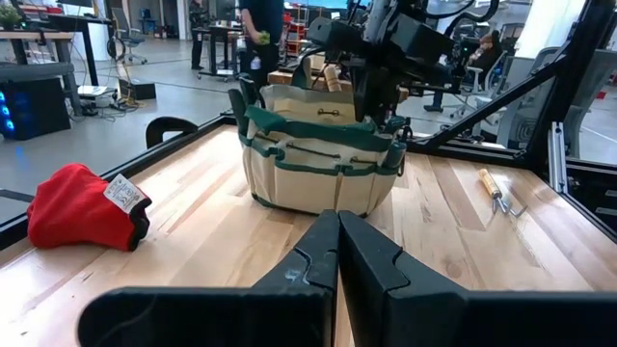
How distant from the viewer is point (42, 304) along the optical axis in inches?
10.68

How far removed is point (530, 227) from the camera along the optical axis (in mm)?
469

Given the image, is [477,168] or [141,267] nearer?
[141,267]

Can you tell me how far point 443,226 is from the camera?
44.2 cm

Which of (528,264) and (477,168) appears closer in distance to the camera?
(528,264)

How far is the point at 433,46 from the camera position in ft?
1.112

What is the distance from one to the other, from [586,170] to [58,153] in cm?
340.2

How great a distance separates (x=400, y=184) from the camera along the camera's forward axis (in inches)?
22.58

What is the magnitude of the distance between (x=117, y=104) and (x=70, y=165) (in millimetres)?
4232

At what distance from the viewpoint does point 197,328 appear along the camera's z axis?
3.6 centimetres

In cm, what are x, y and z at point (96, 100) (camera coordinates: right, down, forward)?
(-254.1, -89.7, 367.7)

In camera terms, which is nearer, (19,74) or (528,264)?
(528,264)

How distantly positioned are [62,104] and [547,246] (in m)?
4.027

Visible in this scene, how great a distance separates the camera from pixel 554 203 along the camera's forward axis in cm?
55.2

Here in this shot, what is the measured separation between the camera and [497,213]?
500mm

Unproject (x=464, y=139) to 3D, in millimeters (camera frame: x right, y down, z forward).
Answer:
(406, -97, 820)

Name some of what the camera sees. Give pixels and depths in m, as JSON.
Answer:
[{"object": "wooden handle", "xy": [333, 77], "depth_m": 0.401}]

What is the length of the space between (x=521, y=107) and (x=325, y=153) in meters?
0.630
